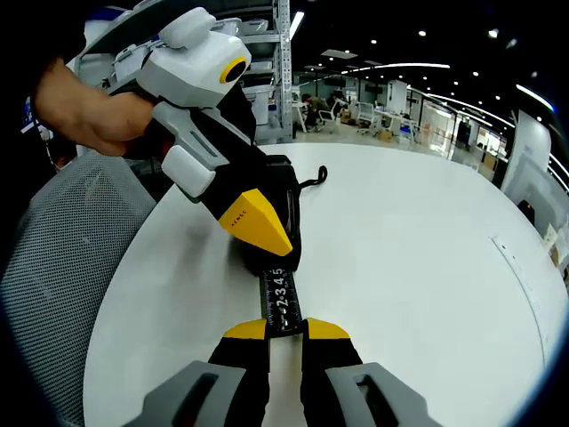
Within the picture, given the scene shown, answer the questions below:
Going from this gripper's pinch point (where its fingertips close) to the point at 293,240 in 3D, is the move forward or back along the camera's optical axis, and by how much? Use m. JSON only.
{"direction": "forward", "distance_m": 0.021}

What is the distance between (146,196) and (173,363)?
285 mm

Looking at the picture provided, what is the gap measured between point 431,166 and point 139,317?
685mm

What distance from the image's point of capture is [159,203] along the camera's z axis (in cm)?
27.4

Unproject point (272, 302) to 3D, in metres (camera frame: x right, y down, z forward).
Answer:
(-0.010, 0.051, 0.120)

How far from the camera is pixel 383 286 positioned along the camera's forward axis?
14.4 centimetres

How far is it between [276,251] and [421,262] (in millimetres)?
155

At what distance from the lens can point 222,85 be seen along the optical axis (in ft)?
0.35

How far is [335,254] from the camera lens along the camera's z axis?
176 millimetres

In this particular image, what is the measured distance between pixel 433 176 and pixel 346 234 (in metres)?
0.36

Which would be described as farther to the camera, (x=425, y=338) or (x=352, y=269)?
(x=352, y=269)

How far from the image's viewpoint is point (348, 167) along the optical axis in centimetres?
35.0

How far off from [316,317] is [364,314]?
0.04 meters

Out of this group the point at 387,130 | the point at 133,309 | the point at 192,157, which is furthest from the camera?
the point at 387,130

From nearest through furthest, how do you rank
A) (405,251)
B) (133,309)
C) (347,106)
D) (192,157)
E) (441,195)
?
(192,157) → (133,309) → (405,251) → (441,195) → (347,106)

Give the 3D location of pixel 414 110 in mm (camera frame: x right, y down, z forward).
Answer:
(3648, -3328, 3662)

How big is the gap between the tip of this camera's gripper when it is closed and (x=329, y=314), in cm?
2.9

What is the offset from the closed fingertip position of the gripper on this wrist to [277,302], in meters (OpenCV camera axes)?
(-0.010, -0.011, -0.005)

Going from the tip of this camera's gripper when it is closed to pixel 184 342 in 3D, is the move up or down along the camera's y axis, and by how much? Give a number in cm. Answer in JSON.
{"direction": "down", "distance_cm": 2.6}

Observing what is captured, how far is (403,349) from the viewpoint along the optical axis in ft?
0.32

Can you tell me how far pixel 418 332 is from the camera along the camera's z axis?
0.11m

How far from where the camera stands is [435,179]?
1.112ft

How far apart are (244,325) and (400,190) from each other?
313mm

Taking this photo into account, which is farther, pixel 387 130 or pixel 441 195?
pixel 387 130

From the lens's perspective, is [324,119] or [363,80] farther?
[363,80]

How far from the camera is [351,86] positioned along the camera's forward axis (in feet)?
14.09

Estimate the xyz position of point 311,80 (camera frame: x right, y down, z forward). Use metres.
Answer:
(0.756, -4.471, 4.414)
